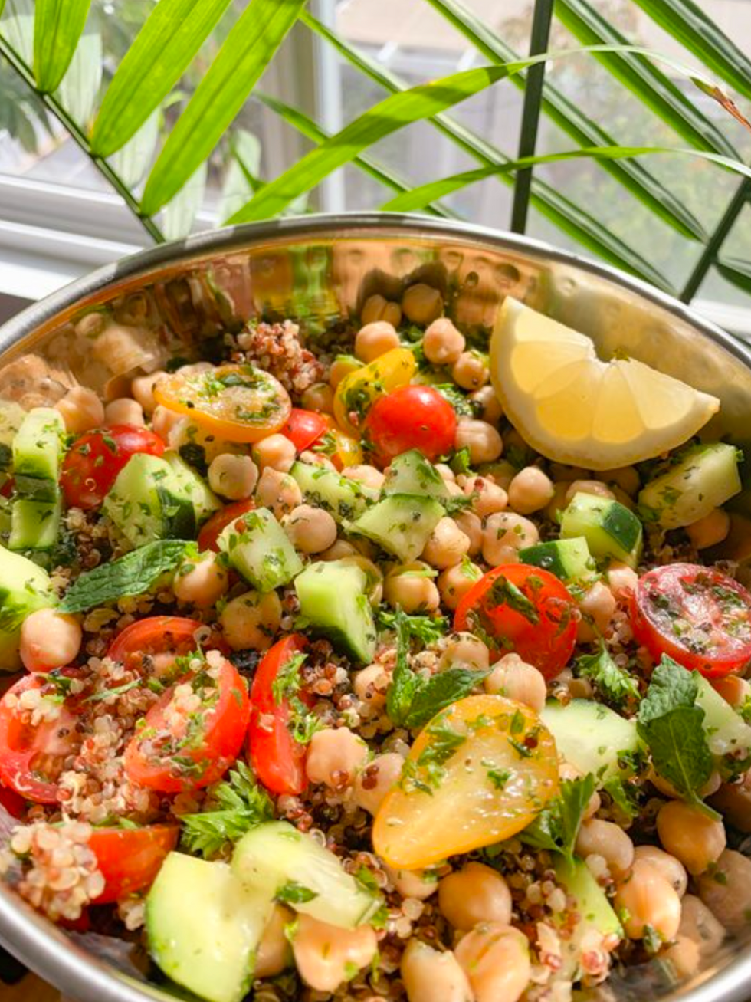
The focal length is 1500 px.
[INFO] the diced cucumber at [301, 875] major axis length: 2.3 centimetres.
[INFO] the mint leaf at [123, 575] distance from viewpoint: 26.2 centimetres.
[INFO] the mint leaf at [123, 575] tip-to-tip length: 2.5 centimetres.
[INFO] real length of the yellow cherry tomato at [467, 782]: 3.2 centimetres.
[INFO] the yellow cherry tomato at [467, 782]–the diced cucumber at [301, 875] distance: 2.9 centimetres.
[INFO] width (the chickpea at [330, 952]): 1.0 centimetres.
